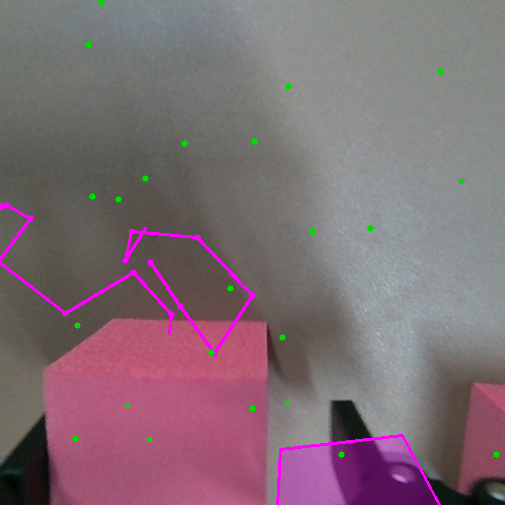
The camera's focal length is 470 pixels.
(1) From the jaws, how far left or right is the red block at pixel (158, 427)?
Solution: 0.9 cm to the left.
